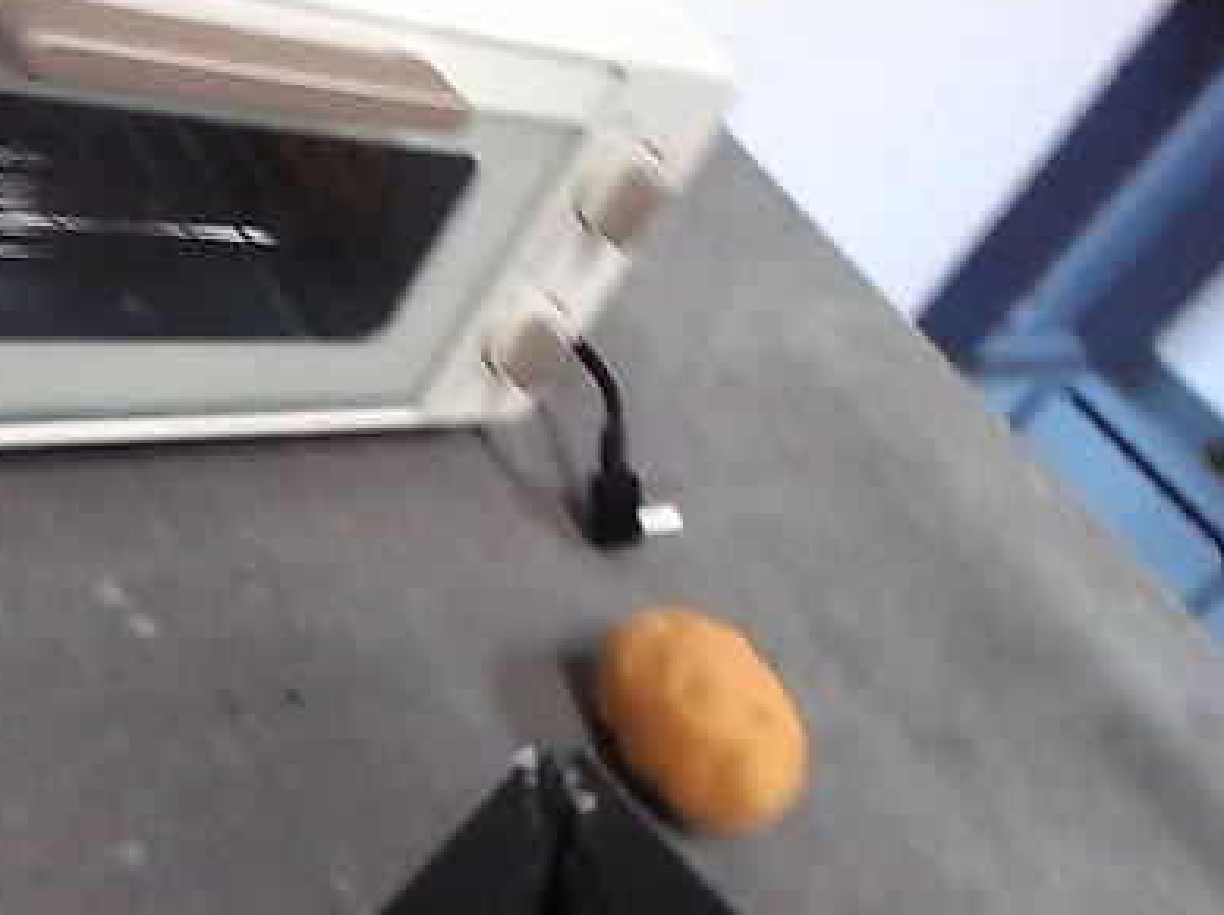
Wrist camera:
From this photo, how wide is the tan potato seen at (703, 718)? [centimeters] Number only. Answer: 6.2
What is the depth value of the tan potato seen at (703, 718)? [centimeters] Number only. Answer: 50.9
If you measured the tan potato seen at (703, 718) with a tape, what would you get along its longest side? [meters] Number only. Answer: 0.090
